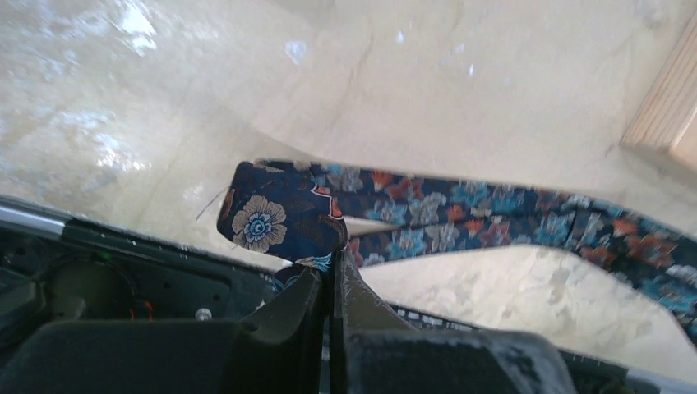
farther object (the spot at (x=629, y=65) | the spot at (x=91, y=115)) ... The spot at (x=629, y=65).
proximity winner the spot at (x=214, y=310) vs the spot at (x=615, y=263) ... The spot at (x=214, y=310).
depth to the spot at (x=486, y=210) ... 348 mm.
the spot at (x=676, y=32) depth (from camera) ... 345 mm.
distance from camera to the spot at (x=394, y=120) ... 304 mm.
